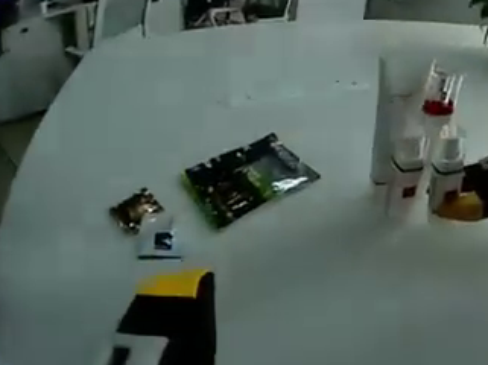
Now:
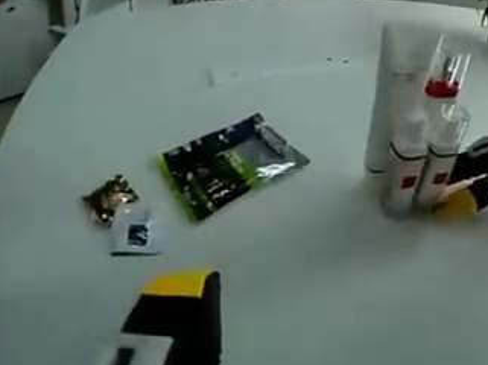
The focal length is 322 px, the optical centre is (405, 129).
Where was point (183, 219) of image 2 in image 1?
[204, 227]
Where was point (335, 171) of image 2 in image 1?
[343, 184]
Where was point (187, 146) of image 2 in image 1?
[208, 163]
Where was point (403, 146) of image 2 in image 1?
[402, 159]
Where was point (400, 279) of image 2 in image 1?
[402, 279]
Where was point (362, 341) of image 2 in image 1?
[366, 333]
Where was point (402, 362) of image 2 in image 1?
[401, 353]
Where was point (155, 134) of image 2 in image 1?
[177, 152]
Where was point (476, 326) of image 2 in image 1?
[472, 322]
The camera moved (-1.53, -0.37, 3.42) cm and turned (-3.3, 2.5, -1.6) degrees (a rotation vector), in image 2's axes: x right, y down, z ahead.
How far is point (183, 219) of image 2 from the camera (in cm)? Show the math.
In image 1: (204, 227)
Lens distortion: too large to triangulate
Depth by eye ≈ 25.0 cm
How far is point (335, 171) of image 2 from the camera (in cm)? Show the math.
In image 1: (343, 184)
Lens distortion: small
Corrected for the turn = (343, 184) rotated by (3.3, -2.5, 1.6) degrees = (328, 164)
Shift in x = 328 − 335 = -7 px, too small to triangulate
Depth by eye ≈ 36.6 cm
